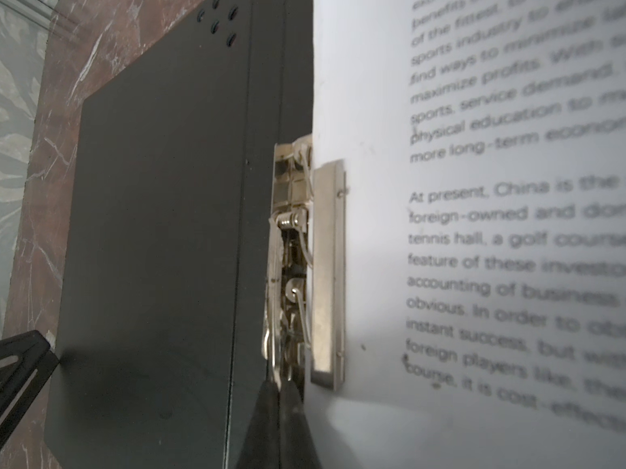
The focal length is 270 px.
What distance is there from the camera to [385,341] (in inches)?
3.30

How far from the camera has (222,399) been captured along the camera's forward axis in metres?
0.116

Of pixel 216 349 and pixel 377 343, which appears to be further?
pixel 216 349

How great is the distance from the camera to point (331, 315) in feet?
0.297

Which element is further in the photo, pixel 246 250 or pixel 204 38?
pixel 204 38

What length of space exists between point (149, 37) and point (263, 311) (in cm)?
22.6

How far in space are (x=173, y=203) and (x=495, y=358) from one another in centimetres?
15.5

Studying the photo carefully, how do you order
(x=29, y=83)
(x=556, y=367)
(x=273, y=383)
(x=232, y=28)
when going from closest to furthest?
(x=556, y=367) < (x=273, y=383) < (x=232, y=28) < (x=29, y=83)

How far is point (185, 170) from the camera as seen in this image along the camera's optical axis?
14.9cm

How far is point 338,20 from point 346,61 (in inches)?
0.65

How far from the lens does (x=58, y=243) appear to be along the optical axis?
25.7 cm

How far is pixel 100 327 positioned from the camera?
7.16 inches

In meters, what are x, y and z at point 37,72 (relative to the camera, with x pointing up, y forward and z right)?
(0.283, 0.442, -0.512)

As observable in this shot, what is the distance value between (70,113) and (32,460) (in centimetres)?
34.6

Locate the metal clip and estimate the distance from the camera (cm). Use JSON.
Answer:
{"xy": [327, 270], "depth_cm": 9.3}

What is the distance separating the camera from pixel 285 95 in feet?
0.387

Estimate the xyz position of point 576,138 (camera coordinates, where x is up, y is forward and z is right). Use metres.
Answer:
(0.019, 0.069, 0.056)

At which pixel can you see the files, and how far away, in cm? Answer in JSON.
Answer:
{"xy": [506, 244], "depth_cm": 7.3}

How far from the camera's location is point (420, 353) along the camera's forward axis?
0.079m
